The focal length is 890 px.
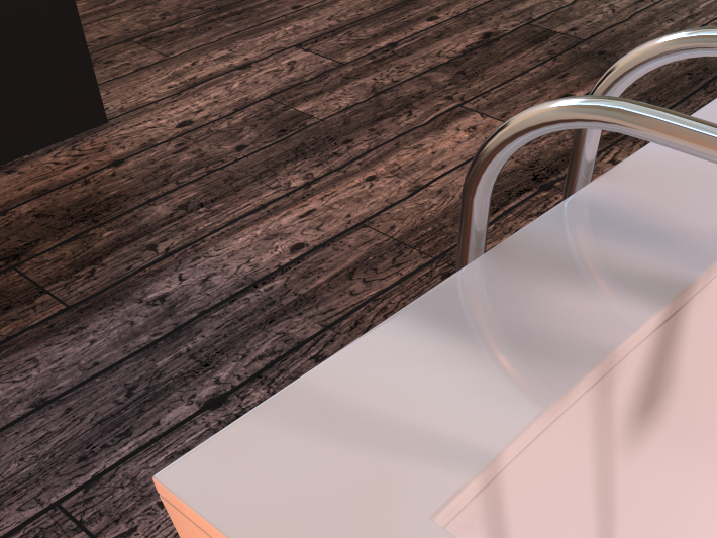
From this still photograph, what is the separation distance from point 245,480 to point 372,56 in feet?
7.66

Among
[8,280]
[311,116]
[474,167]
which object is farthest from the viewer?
[311,116]

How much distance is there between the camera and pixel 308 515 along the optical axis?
0.50 meters

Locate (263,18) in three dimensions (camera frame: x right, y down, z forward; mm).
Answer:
(-310, -811, 2994)

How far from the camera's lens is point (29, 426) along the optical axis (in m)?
1.50

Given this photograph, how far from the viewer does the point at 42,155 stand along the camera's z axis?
2268 mm

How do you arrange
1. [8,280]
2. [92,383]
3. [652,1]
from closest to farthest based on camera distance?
[92,383] < [8,280] < [652,1]

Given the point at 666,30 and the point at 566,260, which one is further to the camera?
the point at 666,30

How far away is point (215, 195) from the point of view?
6.87 ft

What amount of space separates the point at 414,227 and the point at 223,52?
1.12 metres

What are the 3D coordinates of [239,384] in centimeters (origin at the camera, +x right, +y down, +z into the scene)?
(-21, 20, 157)

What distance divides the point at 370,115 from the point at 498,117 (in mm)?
337

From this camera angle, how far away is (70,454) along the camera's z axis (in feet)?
4.76

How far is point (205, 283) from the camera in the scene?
71.6 inches

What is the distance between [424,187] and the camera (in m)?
2.10

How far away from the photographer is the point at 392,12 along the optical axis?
119 inches

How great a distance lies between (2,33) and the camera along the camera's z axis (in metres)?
2.10

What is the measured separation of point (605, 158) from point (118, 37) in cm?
159

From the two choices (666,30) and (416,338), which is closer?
(416,338)

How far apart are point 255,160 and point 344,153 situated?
0.22 metres

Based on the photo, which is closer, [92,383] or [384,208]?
[92,383]

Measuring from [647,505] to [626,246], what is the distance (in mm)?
222

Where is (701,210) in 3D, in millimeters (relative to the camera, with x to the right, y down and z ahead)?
(284, -48, 744)
